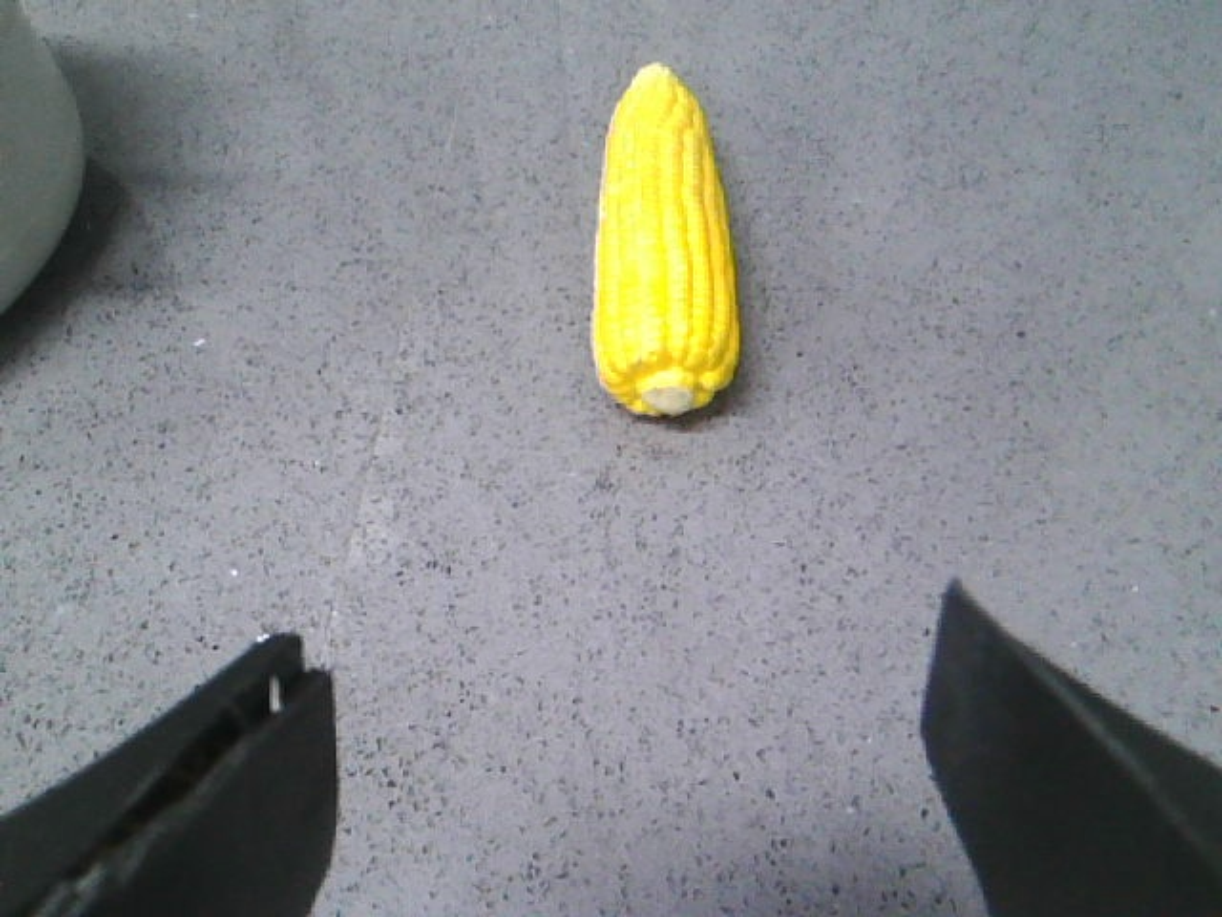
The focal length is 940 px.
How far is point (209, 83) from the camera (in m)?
0.469
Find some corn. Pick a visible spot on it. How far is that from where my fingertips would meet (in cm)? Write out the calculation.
Where the fingertips would meet: pixel (629, 694), depth: about 11.7 cm
Corn: pixel (667, 237), depth: about 32.9 cm
Forward = object depth - fingertip depth = 32.9 - 11.7 = 21.2 cm
Right of the fingertips: about 1.9 cm
Down from the fingertips: about -10.1 cm
Total distance = sqrt(forward^2 + right^2 + down^2) = sqrt(21.2^2 + 1.9^2 + (-10.1)^2) = 23.6 cm
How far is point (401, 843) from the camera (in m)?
0.261
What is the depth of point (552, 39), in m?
0.480
